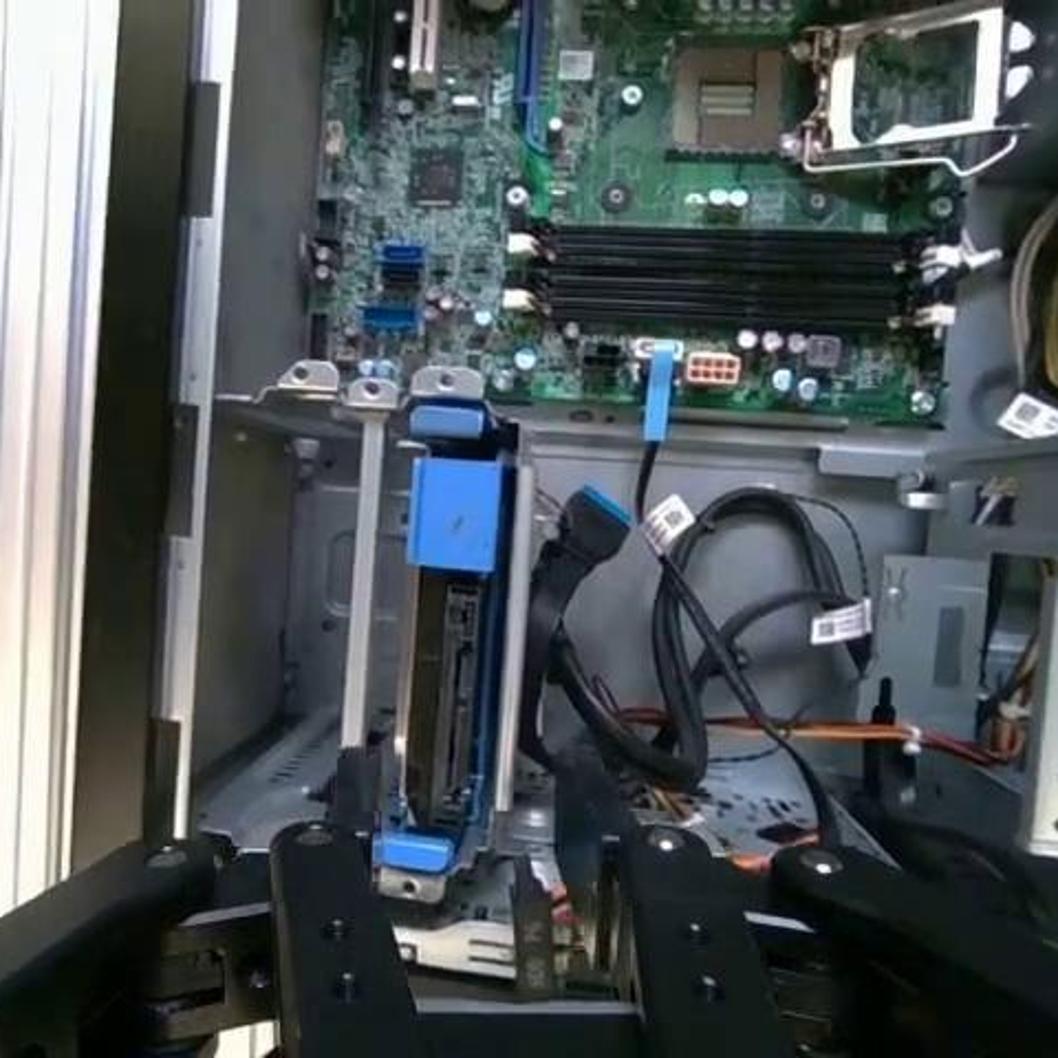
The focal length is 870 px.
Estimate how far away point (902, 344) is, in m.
0.32
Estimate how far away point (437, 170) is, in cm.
34.7
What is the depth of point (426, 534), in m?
0.21
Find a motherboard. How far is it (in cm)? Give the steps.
Pixel: (567, 192)
Opposite edges: (319, 182), (960, 221)
Span in pixels = √((960 − 319)² + (221 − 182)²) = 642 px
Actual span ≈ 24.3 cm
Depth = focal length × actual span ÷ span in pixels = 870 × 24.3 ÷ 642 = 32.9 cm
